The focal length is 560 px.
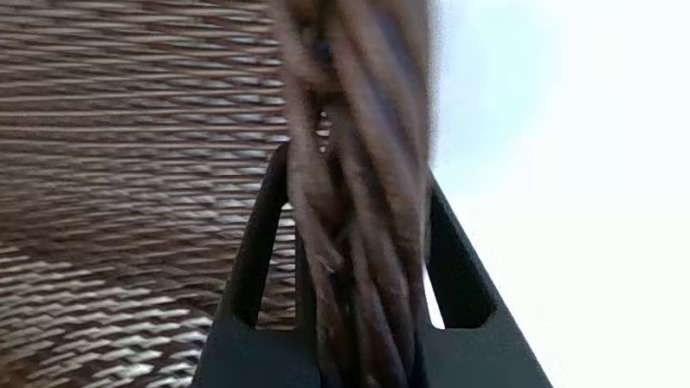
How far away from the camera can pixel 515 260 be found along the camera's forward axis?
0.313 meters

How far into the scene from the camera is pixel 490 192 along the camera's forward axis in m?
0.298

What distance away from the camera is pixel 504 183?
11.59 inches

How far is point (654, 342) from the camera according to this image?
1.045ft

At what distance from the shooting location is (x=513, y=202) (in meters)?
0.297

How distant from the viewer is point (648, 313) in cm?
31.2

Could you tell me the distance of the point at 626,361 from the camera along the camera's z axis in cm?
32.7

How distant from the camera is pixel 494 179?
0.966ft

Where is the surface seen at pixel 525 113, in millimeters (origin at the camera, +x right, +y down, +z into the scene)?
(84, -38, 274)

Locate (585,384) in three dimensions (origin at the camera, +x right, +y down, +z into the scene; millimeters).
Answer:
(137, 109, 339)

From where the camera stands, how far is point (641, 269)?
0.988ft

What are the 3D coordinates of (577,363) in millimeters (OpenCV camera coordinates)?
(131, 96, 335)
